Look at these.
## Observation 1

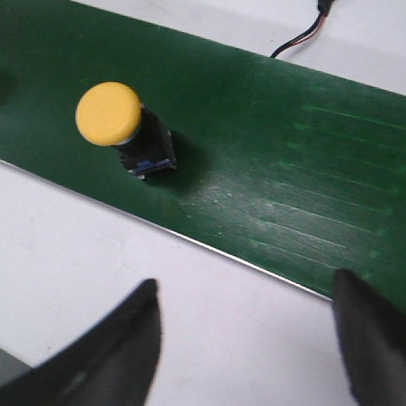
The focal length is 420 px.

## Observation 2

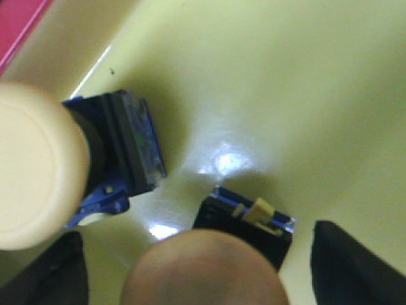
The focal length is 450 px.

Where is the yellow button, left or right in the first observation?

Left

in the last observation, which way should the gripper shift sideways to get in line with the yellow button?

Left

